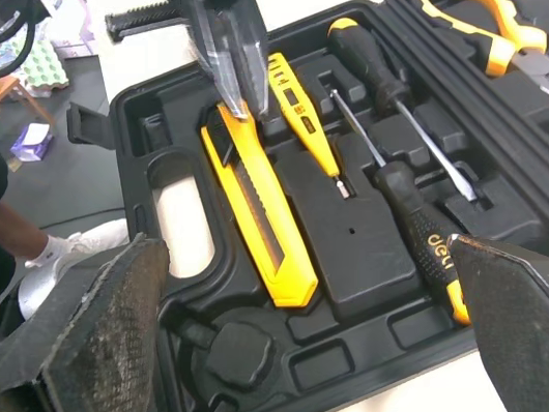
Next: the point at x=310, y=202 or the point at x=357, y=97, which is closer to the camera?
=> The point at x=310, y=202.
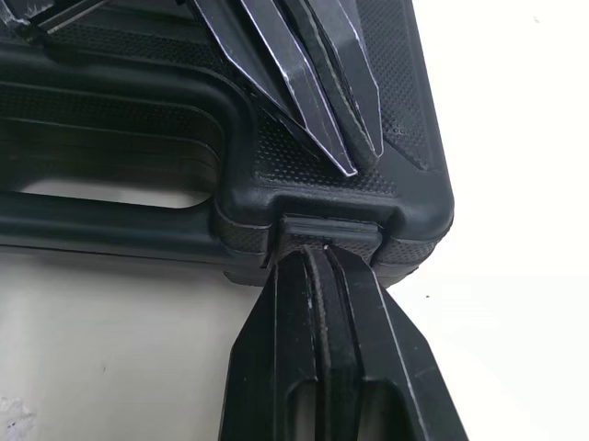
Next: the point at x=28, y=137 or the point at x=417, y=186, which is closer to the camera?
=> The point at x=417, y=186.
